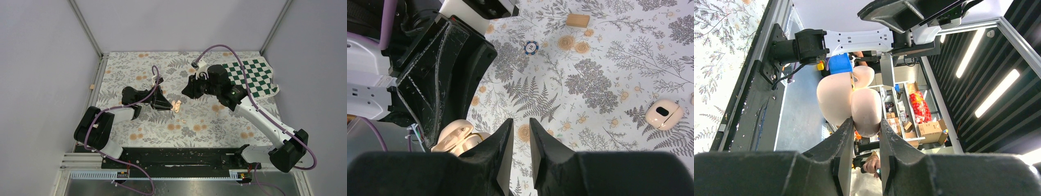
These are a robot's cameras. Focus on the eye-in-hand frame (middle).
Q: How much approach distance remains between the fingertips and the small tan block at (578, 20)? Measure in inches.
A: about 13.1 inches
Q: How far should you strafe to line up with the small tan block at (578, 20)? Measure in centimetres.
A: right by 13.3 centimetres
